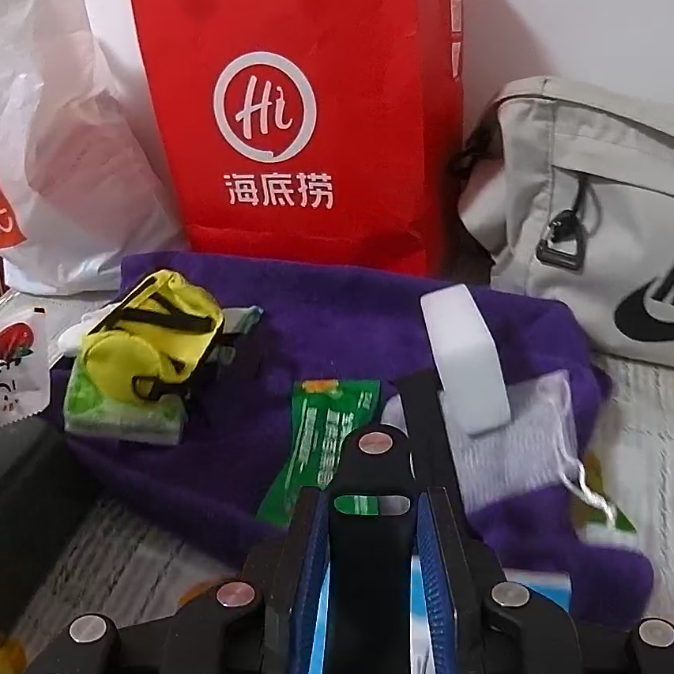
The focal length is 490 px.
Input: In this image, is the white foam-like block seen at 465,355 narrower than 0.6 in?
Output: no
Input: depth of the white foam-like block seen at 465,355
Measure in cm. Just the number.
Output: 22.9
